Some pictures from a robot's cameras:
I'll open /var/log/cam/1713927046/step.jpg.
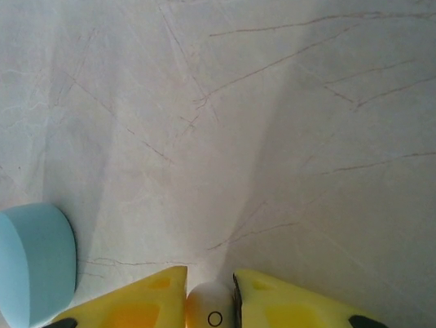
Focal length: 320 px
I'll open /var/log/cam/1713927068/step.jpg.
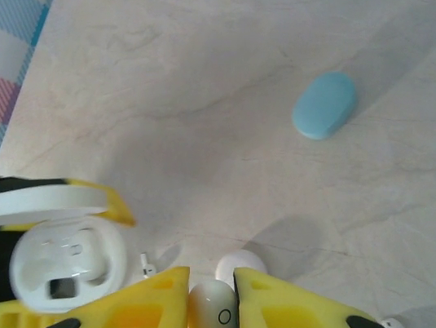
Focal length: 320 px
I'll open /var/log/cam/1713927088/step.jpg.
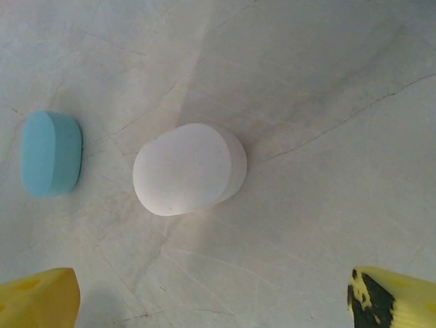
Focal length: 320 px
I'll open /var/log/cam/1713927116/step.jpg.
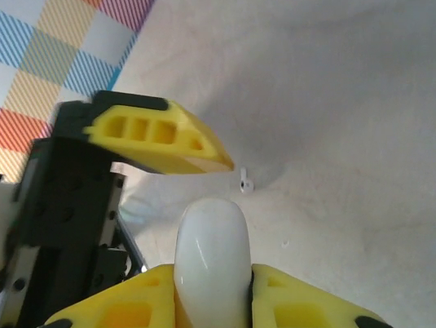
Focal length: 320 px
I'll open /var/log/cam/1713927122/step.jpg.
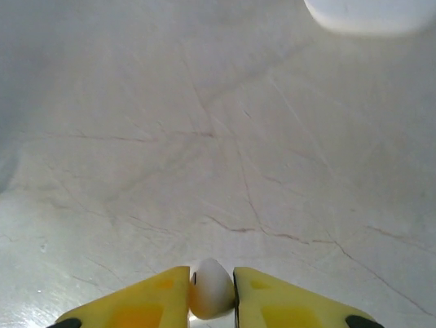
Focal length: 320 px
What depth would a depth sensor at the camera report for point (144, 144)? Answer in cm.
19.5cm
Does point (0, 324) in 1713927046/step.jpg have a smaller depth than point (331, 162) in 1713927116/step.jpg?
yes
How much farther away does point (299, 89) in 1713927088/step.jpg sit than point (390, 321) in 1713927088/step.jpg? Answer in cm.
7.6cm
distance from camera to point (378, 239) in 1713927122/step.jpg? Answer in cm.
14.5cm
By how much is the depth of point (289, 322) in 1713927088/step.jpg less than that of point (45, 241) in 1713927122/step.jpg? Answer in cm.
7.9cm
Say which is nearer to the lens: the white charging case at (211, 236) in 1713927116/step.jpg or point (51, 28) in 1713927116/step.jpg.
the white charging case at (211, 236) in 1713927116/step.jpg
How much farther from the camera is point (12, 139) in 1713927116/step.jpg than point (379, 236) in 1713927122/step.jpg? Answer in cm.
52.1cm
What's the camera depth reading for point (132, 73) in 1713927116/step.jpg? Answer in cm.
61.6cm
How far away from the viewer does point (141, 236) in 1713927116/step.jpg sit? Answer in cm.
46.6cm
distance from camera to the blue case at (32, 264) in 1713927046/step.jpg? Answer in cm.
12.5cm
